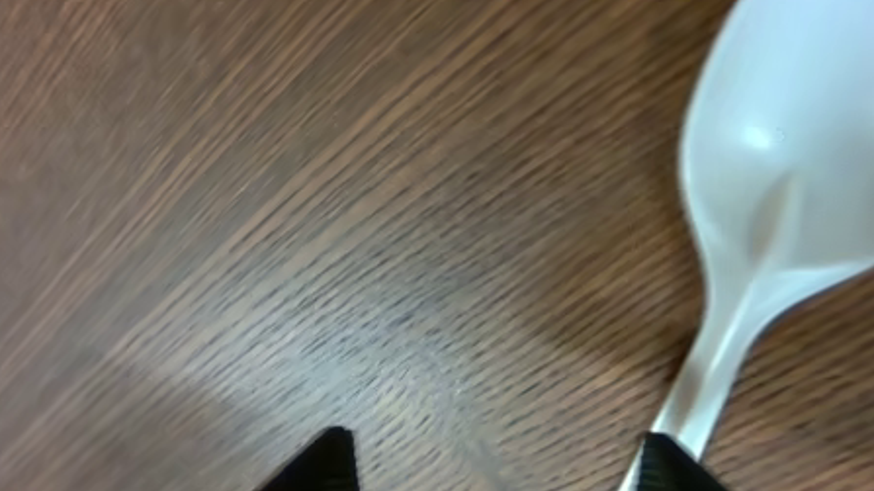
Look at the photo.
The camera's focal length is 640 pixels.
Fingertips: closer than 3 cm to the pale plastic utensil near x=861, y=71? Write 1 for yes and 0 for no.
0
